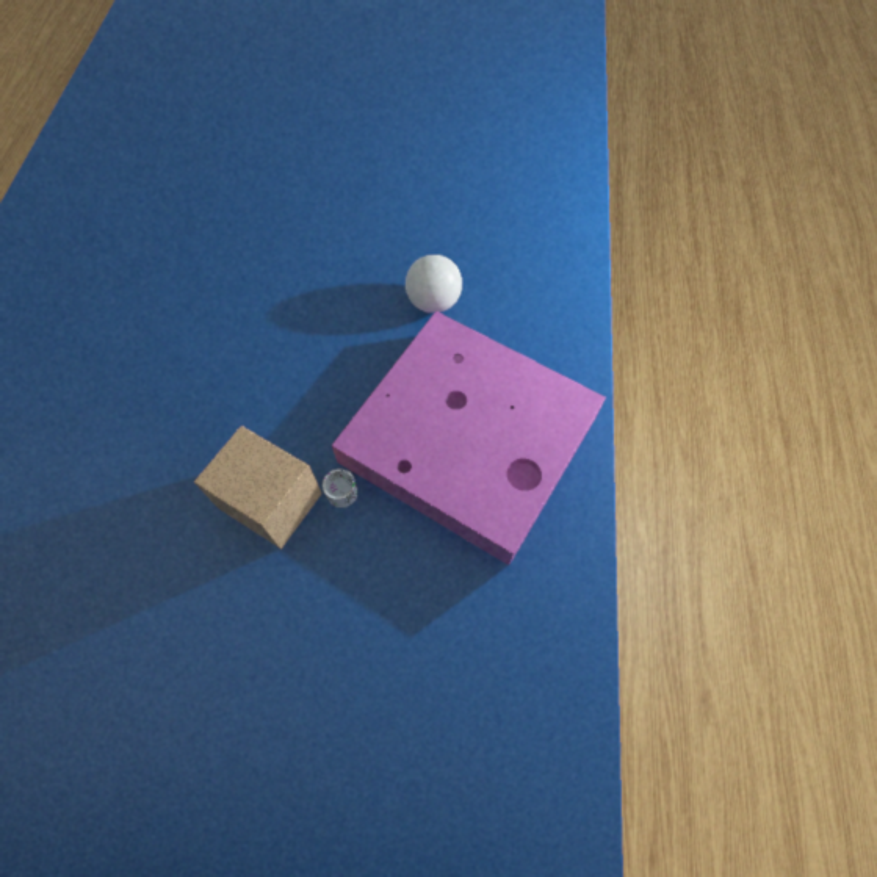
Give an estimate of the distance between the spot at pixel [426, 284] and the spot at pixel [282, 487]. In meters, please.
0.29
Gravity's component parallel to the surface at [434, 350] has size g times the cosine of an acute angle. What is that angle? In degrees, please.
90
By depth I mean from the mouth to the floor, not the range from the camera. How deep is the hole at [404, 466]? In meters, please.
0.02
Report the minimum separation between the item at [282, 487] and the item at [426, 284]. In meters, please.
0.24
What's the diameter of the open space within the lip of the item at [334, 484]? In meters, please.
0.03
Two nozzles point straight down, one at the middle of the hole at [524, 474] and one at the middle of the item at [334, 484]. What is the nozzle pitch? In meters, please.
0.19
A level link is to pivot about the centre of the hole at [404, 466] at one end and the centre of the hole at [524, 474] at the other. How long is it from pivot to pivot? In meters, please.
0.12
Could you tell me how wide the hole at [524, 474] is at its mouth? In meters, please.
0.04
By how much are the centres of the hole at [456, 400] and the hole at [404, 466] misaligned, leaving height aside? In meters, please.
0.09
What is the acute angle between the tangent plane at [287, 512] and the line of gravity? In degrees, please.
0
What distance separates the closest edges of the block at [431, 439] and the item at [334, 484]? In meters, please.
0.01
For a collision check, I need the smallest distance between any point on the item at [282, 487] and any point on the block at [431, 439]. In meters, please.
0.04
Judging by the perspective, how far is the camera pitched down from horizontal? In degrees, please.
64
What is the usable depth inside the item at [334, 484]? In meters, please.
0.02
